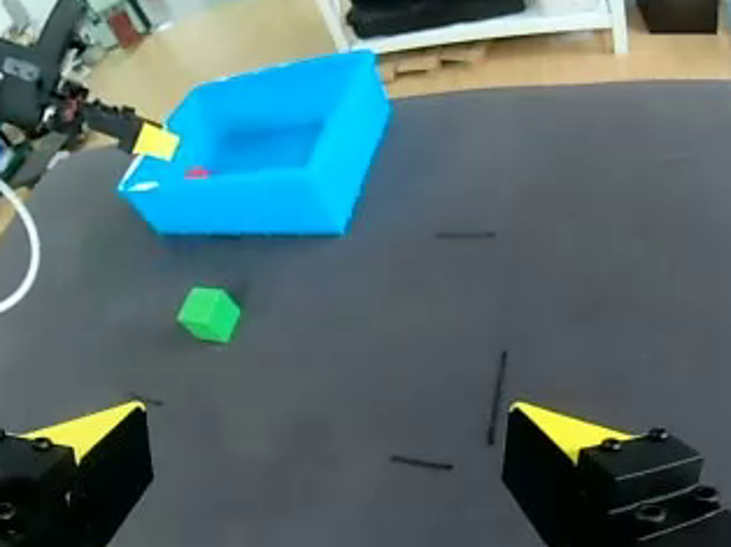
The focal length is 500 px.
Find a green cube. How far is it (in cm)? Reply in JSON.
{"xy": [208, 315], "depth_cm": 35.0}
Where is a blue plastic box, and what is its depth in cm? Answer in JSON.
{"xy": [280, 143], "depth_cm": 51.2}
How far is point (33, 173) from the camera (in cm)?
276.7
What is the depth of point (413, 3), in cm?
174.6
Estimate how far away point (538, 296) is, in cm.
29.1
